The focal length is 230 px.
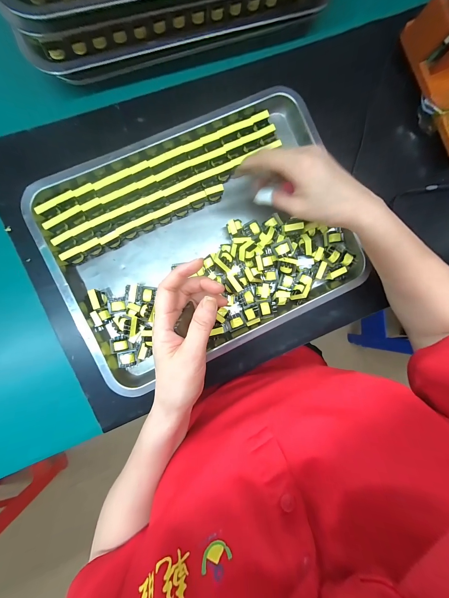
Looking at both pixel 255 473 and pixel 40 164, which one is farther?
pixel 40 164

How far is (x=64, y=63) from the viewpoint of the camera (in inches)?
10.15

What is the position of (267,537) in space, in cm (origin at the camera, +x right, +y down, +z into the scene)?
(3.0, 16.8, 16.0)

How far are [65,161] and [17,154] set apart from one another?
51 mm

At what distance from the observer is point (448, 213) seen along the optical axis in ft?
1.153

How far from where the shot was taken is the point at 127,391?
0.283 meters

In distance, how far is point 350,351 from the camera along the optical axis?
3.699 ft

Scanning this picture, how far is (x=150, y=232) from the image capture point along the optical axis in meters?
0.308

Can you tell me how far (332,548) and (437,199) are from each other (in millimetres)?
455

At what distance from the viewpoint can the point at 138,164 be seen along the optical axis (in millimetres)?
280

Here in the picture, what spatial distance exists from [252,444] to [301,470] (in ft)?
0.157

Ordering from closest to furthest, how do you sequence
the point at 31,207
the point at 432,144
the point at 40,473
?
the point at 31,207 < the point at 432,144 < the point at 40,473

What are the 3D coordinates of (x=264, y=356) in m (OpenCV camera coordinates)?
(0.058, 0.083, 0.329)

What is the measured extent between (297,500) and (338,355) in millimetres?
1147

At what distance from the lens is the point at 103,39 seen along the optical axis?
26.4cm

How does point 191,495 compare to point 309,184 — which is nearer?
point 191,495

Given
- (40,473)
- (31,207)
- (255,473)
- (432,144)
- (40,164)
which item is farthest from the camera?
(40,473)

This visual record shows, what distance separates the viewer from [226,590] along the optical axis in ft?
0.497

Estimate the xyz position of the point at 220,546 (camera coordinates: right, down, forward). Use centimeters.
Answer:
(-0.3, 18.5, 17.0)

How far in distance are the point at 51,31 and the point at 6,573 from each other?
2.196m

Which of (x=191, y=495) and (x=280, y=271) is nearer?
(x=191, y=495)

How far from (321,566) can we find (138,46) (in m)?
0.511

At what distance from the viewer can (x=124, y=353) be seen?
28.4 cm
